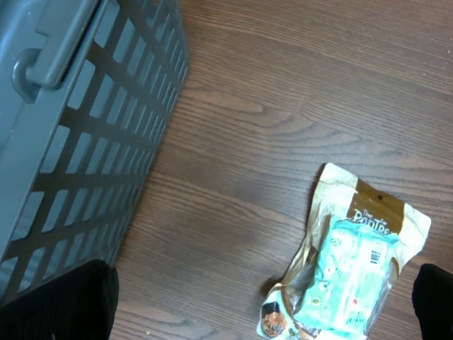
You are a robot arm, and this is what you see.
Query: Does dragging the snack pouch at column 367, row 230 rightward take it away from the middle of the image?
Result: yes
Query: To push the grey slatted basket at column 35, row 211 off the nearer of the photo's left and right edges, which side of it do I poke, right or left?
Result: right
